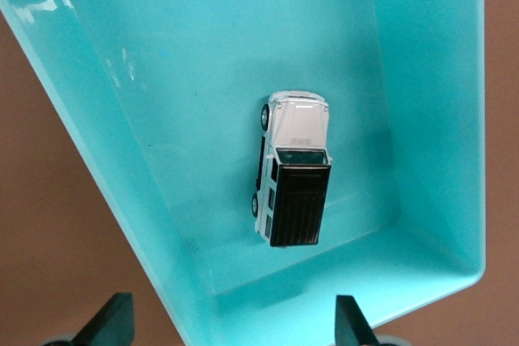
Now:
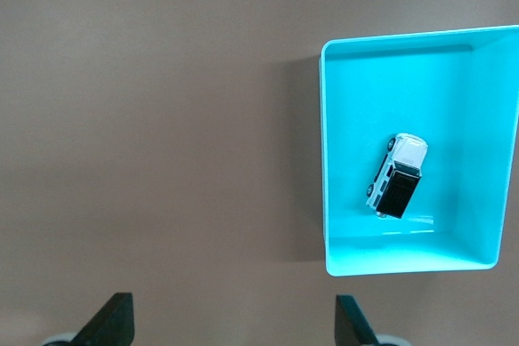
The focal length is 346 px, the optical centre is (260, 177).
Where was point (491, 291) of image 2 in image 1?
hidden
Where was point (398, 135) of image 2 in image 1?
[271, 98]
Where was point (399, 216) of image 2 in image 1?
[312, 242]
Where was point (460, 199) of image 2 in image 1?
[400, 173]
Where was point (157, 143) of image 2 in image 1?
out of view
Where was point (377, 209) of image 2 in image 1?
[271, 243]
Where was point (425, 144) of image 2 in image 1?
[322, 102]
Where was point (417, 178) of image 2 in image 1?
[326, 168]
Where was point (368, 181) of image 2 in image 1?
[247, 188]
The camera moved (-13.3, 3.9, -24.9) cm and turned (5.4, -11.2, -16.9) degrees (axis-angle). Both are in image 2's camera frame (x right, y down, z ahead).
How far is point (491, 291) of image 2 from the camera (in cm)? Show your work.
In image 1: hidden, so can't triangulate
Depth by eye ≈ 60.6 cm
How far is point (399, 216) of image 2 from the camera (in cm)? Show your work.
In image 1: (312, 242)
Lens distortion: small
Without the rotation = (312, 242) rotated by (-5.4, 11.2, 16.9) degrees = (357, 304)
Disparity in y = 304 − 216 = 88 px
Pixels from centre = 304 − 177 = 127 px
Depth = (focal length × move down − pixels from centre × move ahead) / disparity = (346 × 3.9 − 127 × (-24.9)) / 88 = (1349.4 − (-3162.3)) / 88 = 4511.7 / 88 = 51.3 cm
